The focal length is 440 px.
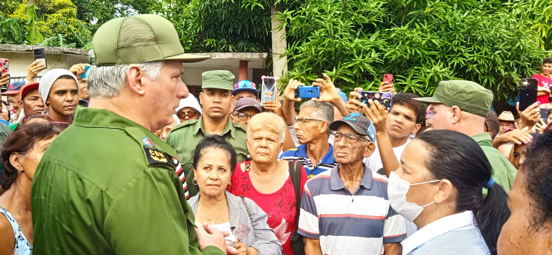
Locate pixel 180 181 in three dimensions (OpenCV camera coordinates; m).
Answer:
(-0.38, 0.21, 1.73)

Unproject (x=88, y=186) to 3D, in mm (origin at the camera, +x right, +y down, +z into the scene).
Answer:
(-642, 202, 1502)

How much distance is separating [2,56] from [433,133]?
34.8 ft

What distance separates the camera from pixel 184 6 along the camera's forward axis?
1164 cm

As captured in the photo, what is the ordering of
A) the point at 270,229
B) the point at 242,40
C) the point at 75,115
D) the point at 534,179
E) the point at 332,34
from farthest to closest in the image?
1. the point at 242,40
2. the point at 332,34
3. the point at 270,229
4. the point at 75,115
5. the point at 534,179

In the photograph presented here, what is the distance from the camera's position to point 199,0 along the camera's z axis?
10.4m

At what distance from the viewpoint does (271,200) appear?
360cm

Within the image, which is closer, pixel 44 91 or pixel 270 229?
pixel 270 229

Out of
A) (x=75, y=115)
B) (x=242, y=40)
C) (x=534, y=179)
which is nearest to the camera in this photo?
(x=534, y=179)

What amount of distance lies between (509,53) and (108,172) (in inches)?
327

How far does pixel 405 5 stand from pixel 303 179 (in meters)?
5.80

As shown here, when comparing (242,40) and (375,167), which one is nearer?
(375,167)

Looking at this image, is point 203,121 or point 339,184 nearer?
point 339,184

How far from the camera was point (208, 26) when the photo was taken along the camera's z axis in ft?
35.4

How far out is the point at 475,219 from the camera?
229 centimetres

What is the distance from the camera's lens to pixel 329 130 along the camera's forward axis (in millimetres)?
4434

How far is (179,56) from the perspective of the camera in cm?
177

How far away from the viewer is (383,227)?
3271 millimetres

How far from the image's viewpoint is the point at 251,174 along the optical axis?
3.79 metres

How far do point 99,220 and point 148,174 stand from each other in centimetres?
22

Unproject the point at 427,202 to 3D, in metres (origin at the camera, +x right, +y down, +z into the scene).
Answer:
(0.83, 0.42, 2.42)

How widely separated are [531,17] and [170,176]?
9.84m

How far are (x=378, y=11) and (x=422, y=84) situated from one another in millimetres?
1667
